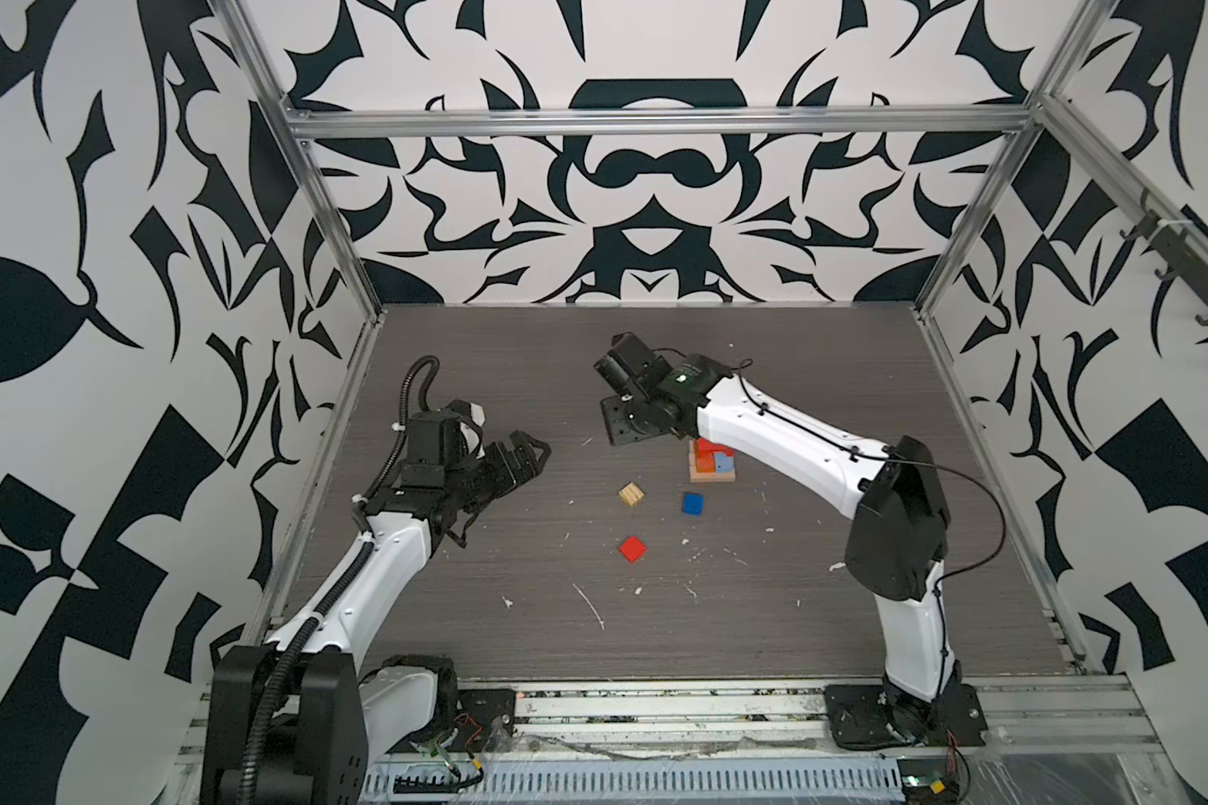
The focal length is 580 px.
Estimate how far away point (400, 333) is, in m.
1.260
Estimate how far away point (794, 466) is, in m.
0.556
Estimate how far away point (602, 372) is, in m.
0.700
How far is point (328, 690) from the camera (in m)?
0.407
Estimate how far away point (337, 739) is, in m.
0.419
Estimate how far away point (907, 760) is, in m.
0.758
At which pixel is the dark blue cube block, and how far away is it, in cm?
(695, 504), 94.9 cm
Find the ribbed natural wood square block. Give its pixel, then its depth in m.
(631, 493), 0.947 m
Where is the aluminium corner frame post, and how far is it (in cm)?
(353, 258), 116.7 cm
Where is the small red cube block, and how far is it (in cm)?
(632, 549), 89.6 cm
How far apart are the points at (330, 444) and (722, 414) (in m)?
0.821
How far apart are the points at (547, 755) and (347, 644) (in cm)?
41.7
